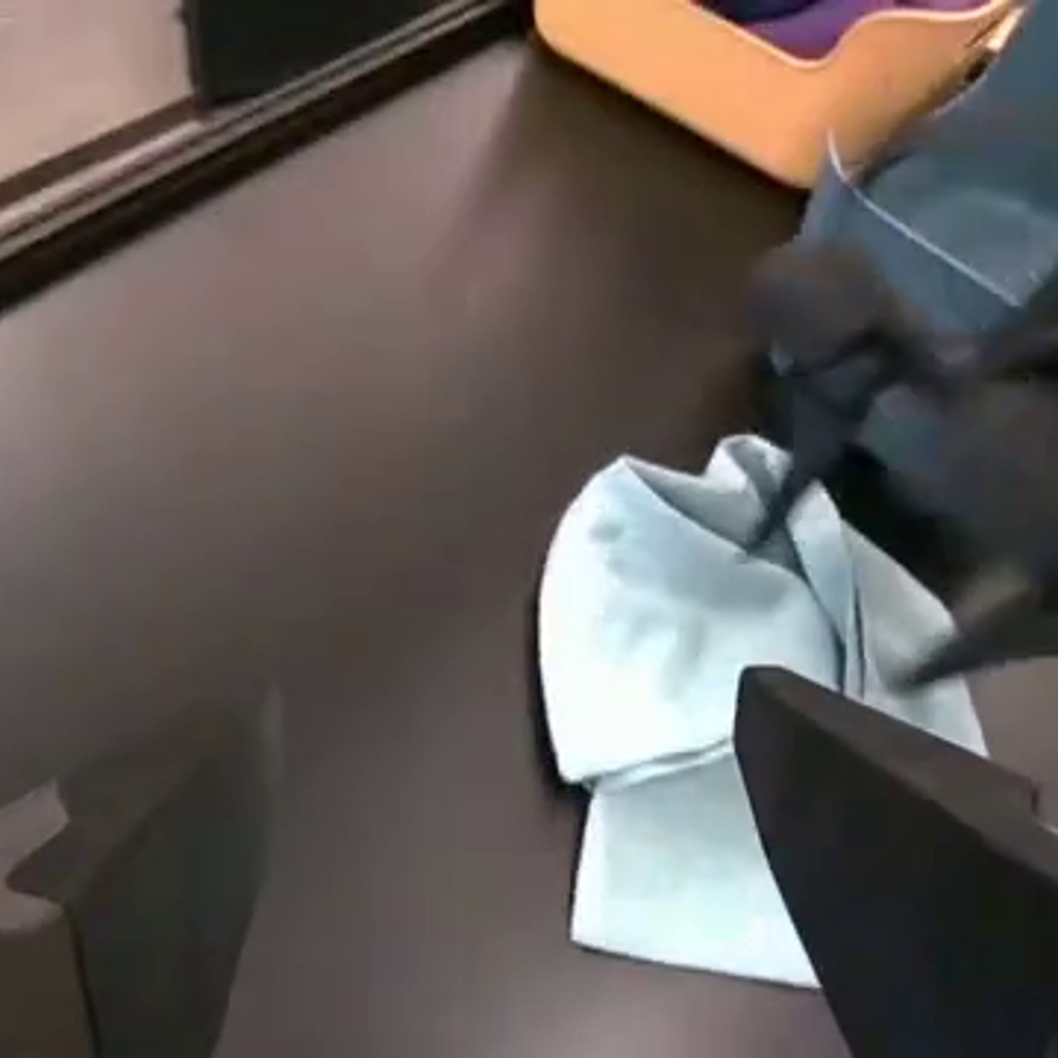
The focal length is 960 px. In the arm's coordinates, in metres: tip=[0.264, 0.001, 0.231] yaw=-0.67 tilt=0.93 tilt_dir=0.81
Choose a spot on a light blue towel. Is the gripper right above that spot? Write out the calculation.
Light blue towel: pixel (668, 692)
Where the gripper would land: (363, 996)
Offset right in the picture ≈ 0.106 m
Offset up in the picture ≈ 0.101 m
Picture right, in the arm's axes = (cos(yaw), sin(yaw)) = (cos(-0.67), sin(-0.67)) = (0.784, -0.621)
Picture up, in the arm's axes = (-sin(yaw), cos(yaw)) = (0.621, 0.784)
Move = offset right × picture right + offset up × picture up = 0.106 × (0.784, -0.621) + 0.101 × (0.621, 0.784) = (0.146, 0.013) m
New position = tip + move = (0.264, 0.001) + (0.146, 0.013) = (0.410, 0.014) m
Distance to move = √(0.146² + 0.013²) = 0.147 m
Lined up (within 0.02 m)? 0.147 ≥ 0.02, so no
